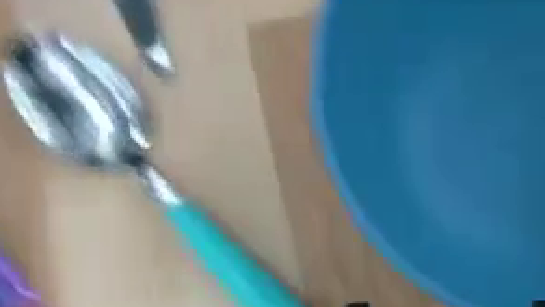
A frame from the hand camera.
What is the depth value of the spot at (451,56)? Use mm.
234 millimetres.

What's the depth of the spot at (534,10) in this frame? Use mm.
226 millimetres.

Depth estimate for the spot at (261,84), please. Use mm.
261 millimetres.

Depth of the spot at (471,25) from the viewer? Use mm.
231 millimetres.

